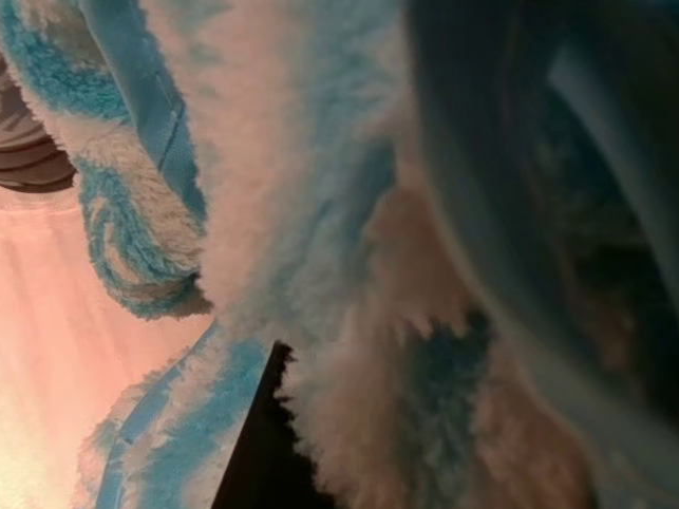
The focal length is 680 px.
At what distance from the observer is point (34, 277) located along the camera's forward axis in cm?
28.7

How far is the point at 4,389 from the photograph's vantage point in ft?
0.889

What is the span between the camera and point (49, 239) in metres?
0.293

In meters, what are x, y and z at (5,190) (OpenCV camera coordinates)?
(-0.141, -0.027, 0.299)

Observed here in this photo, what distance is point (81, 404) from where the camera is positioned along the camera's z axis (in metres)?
0.271

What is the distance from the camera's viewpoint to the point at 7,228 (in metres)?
0.294

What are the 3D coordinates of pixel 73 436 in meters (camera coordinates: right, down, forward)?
(-0.101, 0.070, 0.266)

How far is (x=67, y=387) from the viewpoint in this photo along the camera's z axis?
10.73 inches

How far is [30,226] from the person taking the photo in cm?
29.4

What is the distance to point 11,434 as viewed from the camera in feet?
0.870

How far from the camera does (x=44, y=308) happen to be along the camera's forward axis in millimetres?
283
